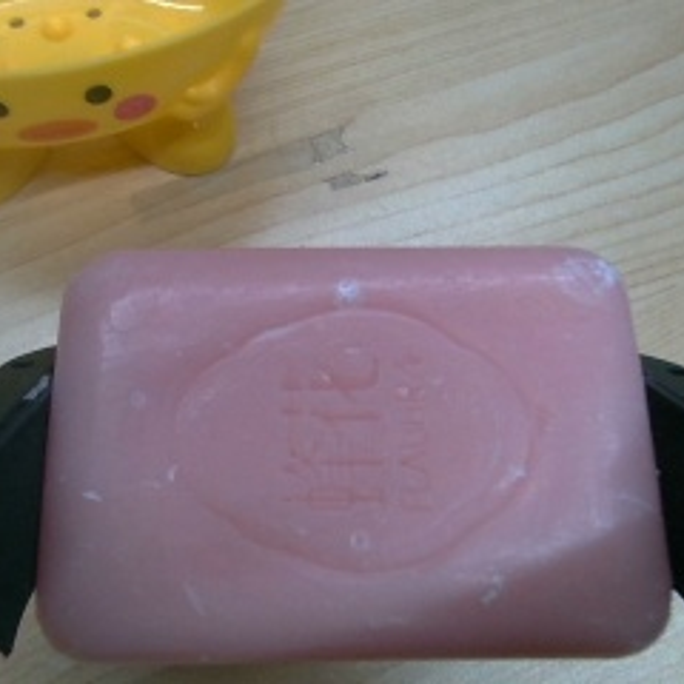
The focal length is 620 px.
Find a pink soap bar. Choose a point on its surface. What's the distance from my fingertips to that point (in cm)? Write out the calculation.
Where the fingertips would meet: at (329, 383), depth ≈ 11.4 cm
Pink soap bar: at (354, 480), depth ≈ 7.2 cm
Ahead = object depth - fingertip depth = 7.2 - 11.4 = -4.2 cm
Right of the fingertips ≈ -0.1 cm
Down from the fingertips ≈ 0.9 cm
Distance = sqrt(ahead^2 + right^2 + down^2) = sqrt((-4.2)^2 + (-0.1)^2 + 0.9^2) = 4.3 cm
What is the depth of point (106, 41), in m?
0.164
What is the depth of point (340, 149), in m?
0.185
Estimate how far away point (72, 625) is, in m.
0.070
